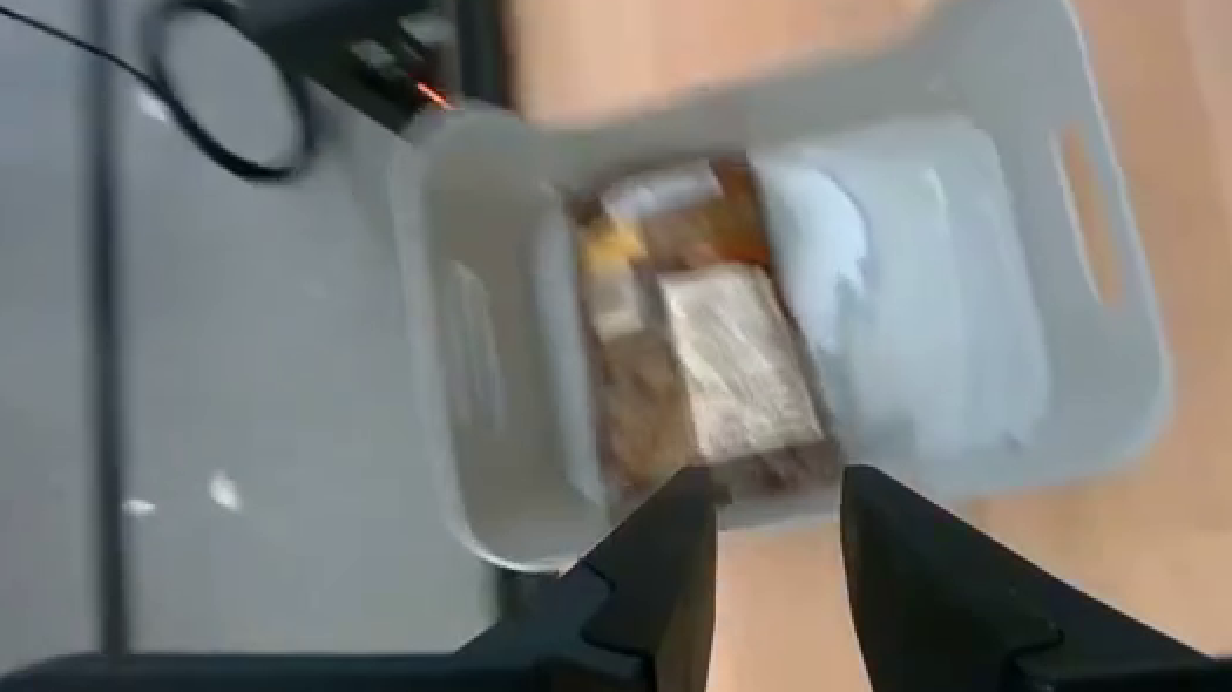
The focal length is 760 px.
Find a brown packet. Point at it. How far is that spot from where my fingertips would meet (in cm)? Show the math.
Where the fingertips would meet: pixel (785, 504), depth ≈ 11.0 cm
Brown packet: pixel (705, 390), depth ≈ 25.6 cm
Forward = object depth - fingertip depth = 25.6 - 11.0 = 14.6 cm
Right of the fingertips ≈ -1.3 cm
Down from the fingertips ≈ -1.3 cm
Straight-line distance = √(forward² + right² + down²) = √(14.6² + (-1.3)² + (-1.3)²) = 14.7 cm
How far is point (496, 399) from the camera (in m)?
0.252
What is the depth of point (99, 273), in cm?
135.4
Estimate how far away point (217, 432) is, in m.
1.280
